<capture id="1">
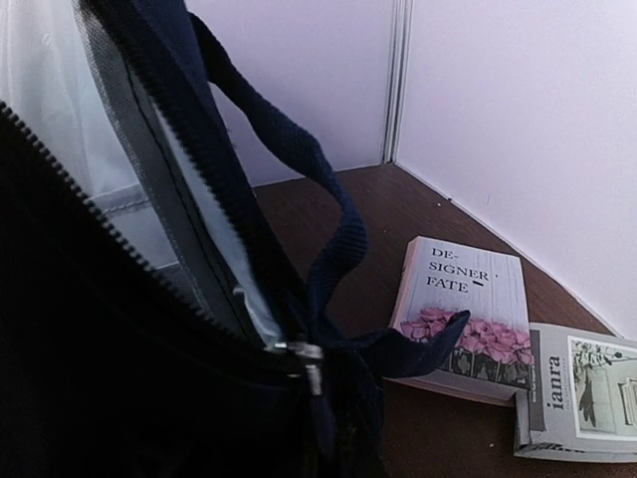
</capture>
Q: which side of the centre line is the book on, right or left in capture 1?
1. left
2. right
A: 2
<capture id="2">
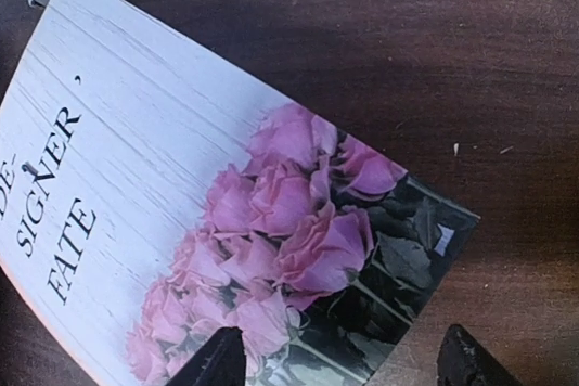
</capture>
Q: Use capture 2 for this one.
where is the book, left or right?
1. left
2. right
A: 1
